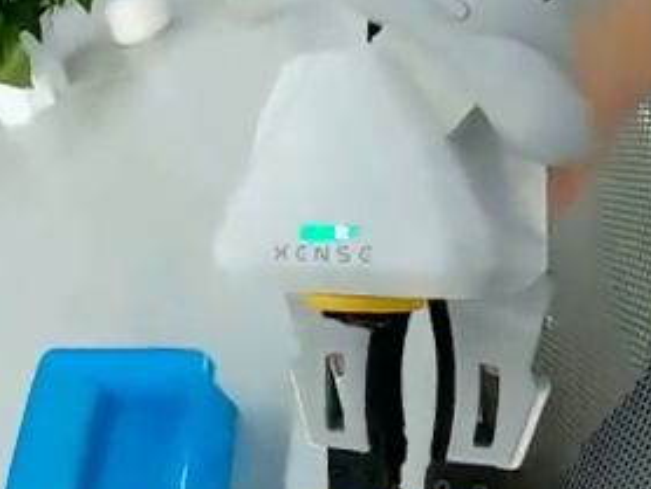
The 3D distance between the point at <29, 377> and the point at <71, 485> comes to 0.111 meters.
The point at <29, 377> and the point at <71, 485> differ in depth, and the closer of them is the point at <71, 485>.
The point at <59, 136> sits 0.549 meters from the camera.
